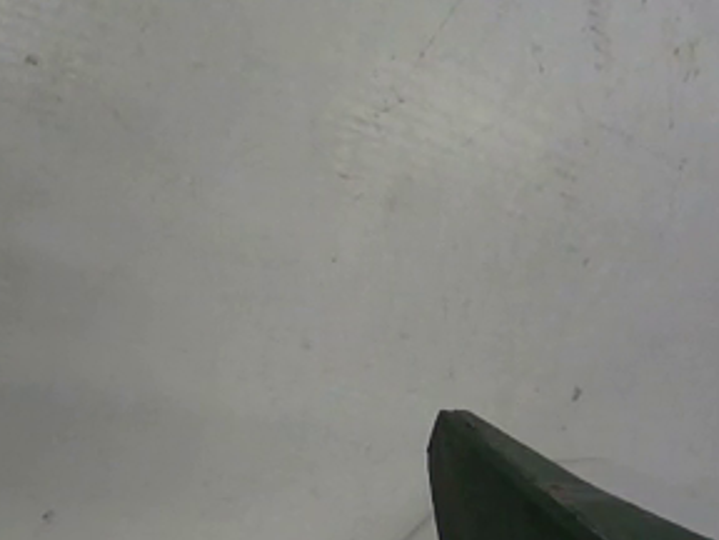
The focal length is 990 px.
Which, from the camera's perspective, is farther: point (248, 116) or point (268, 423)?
point (268, 423)

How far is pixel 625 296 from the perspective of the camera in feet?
1.272

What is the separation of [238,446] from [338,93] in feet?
0.376

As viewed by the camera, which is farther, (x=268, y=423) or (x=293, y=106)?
(x=268, y=423)

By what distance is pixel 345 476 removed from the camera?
1.112ft

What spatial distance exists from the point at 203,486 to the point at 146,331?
5.8cm

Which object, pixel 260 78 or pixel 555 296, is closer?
pixel 260 78

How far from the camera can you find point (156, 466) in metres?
0.299

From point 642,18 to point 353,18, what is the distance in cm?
11.5

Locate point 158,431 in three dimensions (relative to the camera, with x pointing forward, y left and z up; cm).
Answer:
(29.6, 6.2, -5.0)

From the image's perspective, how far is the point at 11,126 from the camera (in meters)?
0.250

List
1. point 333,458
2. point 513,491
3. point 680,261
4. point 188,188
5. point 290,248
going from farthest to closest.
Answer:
point 680,261
point 333,458
point 290,248
point 188,188
point 513,491

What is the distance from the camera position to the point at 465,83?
0.325m

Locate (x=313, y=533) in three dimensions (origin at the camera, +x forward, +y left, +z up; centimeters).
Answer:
(33.8, 1.6, -9.1)

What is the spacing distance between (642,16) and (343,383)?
6.37 inches

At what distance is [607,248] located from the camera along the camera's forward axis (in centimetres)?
37.7

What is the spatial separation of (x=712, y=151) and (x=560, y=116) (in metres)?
0.077

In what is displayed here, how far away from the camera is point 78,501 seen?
28.7cm

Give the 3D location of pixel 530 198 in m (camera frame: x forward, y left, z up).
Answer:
(0.351, -0.057, 0.024)

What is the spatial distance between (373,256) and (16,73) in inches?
5.05

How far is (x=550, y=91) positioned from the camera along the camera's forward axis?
13.57 inches

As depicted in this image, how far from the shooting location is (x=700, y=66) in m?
0.378

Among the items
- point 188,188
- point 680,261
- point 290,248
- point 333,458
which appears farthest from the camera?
point 680,261
